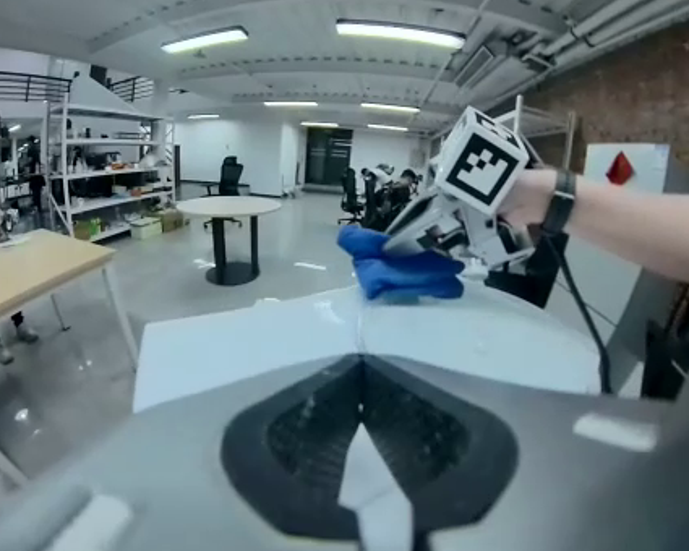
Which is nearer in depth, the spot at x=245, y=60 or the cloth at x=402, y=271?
the cloth at x=402, y=271
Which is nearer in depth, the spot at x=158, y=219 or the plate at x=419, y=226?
the plate at x=419, y=226
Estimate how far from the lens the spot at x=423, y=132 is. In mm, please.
about 4725 mm
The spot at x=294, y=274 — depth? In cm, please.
about 264.4 cm
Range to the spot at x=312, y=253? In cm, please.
about 322.4 cm
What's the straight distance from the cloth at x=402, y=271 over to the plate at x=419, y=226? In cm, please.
about 5.9 cm
